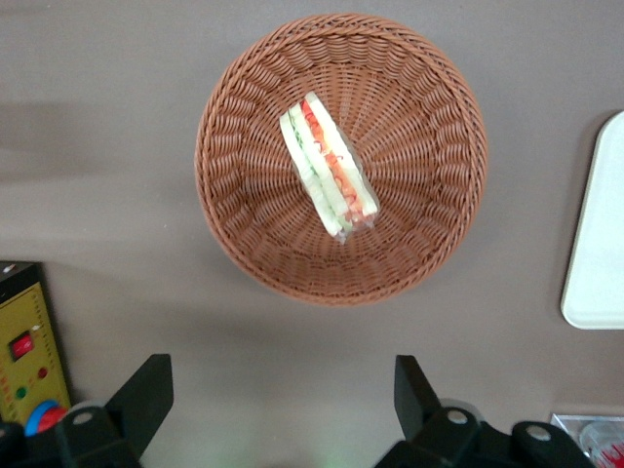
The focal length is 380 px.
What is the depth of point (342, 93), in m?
0.394
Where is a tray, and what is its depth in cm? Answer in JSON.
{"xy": [597, 235], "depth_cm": 44.5}
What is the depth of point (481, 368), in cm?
51.4
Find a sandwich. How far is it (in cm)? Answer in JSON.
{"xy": [329, 166], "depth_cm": 33.9}
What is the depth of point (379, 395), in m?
0.536
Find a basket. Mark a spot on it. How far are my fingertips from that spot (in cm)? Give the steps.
Where the fingertips would meet: at (286, 360), depth ~ 16.3 cm
Basket: at (429, 245), depth ~ 41.7 cm
Ahead = object depth - fingertip depth = 41.7 - 16.3 = 25.4 cm
Right of the fingertips ~ 13.9 cm
Down from the fingertips ~ -4.6 cm
Distance = sqrt(ahead**2 + right**2 + down**2) = sqrt(25.4**2 + 13.9**2 + (-4.6)**2) = 29.3 cm
